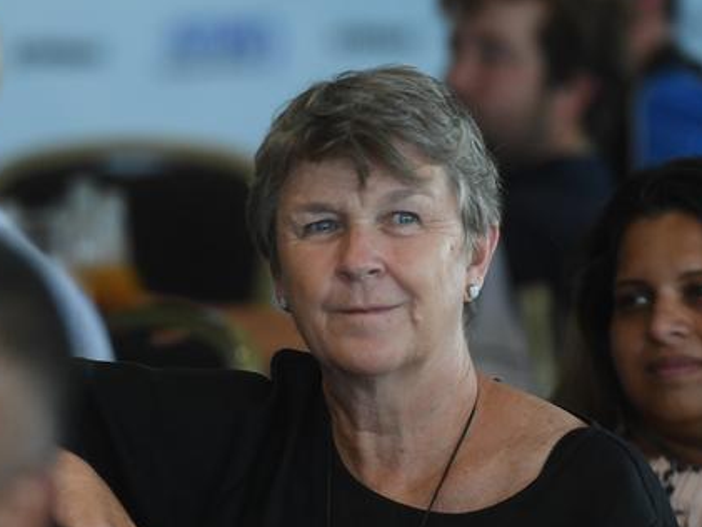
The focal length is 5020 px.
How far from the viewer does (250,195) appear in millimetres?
6312

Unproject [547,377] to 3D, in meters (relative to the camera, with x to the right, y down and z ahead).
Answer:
(0.37, 0.22, 9.50)

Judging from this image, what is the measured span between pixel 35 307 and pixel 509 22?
325 inches

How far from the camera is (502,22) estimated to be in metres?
11.4

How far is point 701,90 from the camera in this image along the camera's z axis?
11088 millimetres

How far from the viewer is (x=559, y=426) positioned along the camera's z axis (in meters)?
5.79

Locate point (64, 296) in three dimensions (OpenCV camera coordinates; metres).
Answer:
(-0.44, 0.05, 7.67)

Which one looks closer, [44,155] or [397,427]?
[397,427]

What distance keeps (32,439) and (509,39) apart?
8.26 m

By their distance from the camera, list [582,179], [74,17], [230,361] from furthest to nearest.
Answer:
[74,17] > [582,179] > [230,361]

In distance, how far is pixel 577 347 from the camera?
6932 millimetres

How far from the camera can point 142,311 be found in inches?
336

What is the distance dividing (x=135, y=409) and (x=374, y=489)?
300 millimetres

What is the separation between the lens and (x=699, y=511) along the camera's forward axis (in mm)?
6551

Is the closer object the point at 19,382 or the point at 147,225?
the point at 19,382

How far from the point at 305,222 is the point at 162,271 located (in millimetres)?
8094

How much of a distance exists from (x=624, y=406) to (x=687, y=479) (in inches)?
10.5

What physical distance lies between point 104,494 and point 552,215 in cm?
461

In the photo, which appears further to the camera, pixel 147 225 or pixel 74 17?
pixel 74 17

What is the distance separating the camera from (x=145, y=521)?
232 inches

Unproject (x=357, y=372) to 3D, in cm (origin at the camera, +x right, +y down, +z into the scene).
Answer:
(1, 13, 589)

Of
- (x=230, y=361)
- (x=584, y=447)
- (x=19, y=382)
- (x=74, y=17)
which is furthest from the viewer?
(x=74, y=17)

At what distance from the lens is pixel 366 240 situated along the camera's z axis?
591cm
